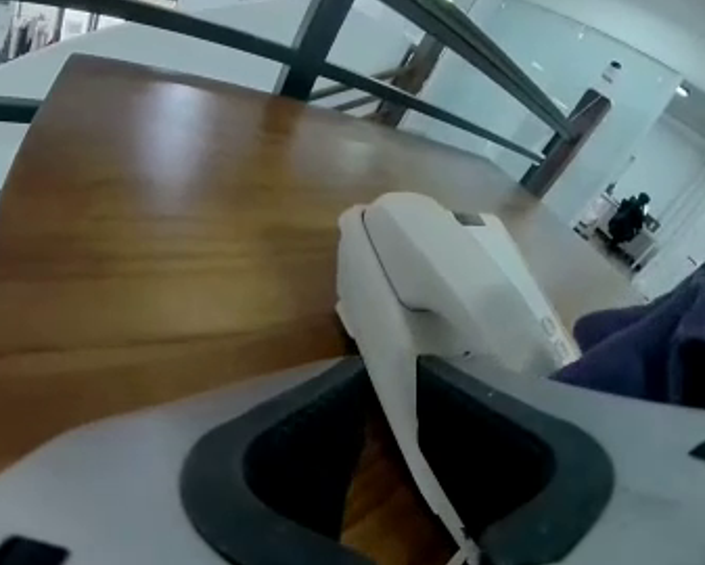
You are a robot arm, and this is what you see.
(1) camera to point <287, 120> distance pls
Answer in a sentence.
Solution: Point <287, 120> sits about 36.9 cm away.
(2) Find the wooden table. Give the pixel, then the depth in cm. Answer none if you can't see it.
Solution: <134, 216>, 17.1 cm
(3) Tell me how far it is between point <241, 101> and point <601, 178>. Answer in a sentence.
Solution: The distance is about 463.1 cm.
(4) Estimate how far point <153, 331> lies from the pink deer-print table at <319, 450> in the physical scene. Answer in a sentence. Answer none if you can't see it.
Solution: none
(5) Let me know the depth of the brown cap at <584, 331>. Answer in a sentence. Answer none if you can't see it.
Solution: none
